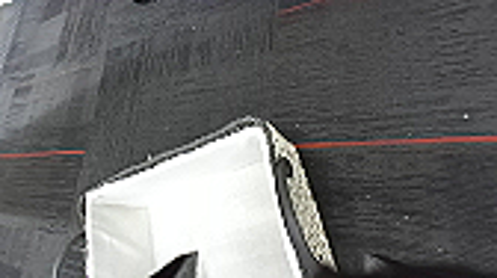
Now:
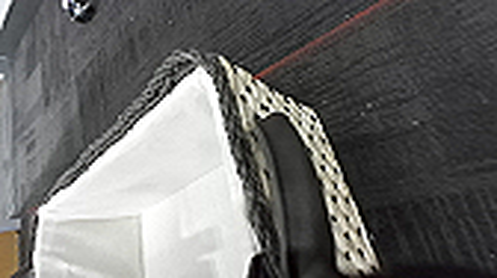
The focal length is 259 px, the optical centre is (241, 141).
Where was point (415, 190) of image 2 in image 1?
out of view
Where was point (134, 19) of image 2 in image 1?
[197, 29]
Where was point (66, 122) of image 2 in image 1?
[79, 87]
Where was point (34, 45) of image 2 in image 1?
out of view
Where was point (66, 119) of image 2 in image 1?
[80, 84]
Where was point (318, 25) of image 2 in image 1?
[381, 129]
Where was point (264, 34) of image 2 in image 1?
[329, 112]
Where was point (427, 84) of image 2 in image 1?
[458, 222]
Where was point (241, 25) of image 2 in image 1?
[309, 92]
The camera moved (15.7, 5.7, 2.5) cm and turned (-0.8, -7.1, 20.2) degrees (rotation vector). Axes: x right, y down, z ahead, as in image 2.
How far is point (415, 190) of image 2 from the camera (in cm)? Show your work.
Same point in image 1: out of view, so can't triangulate
Estimated depth: about 30.3 cm
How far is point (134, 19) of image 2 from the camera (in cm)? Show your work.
Same point in image 1: (197, 29)
Lens distortion: small
Corrected for the turn = (197, 29) rotated by (0.8, 7.1, -20.2) degrees = (193, 44)
Disparity in x = 193 - 134 = 59 px
Pixels from centre = 193 - 241 = -48 px
Depth = (focal length * move right - pixels from centre * move ahead) / disparity = (259 * 15.7 - (-48) * 2.5) / 59 = (4066.3 - (-120)) / 59 = 4186.3 / 59 = 71.0 cm
